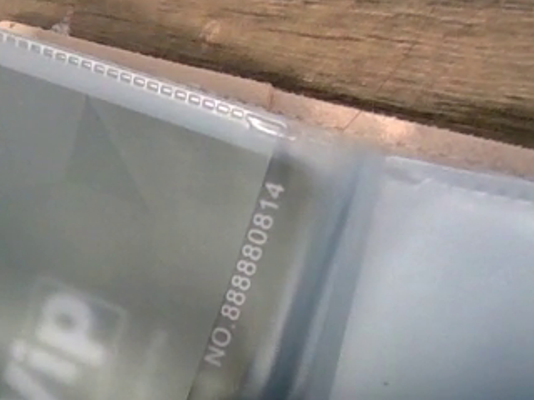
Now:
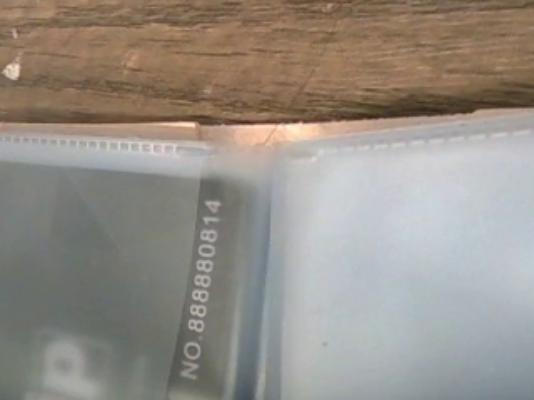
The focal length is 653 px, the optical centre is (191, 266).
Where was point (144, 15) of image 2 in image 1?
out of view
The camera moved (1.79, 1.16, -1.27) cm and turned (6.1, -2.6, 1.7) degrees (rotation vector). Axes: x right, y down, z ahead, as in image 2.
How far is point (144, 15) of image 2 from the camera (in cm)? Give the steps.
Match in image 1: out of view, so can't triangulate
Depth by eye ~ 11.6 cm
